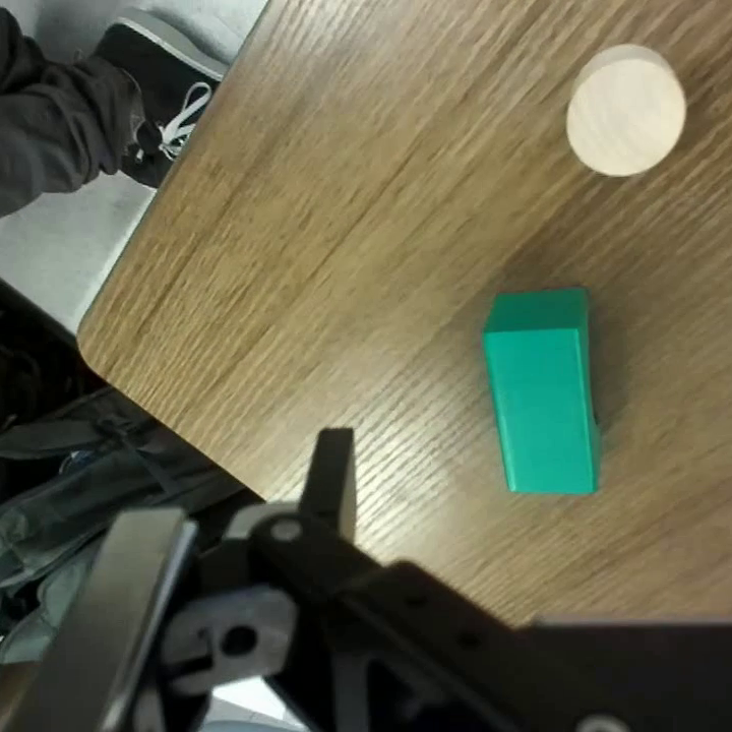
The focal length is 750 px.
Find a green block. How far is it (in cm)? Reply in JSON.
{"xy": [535, 331], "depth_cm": 21.3}
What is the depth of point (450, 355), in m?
0.260
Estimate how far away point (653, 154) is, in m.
0.186
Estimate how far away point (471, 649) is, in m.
0.080
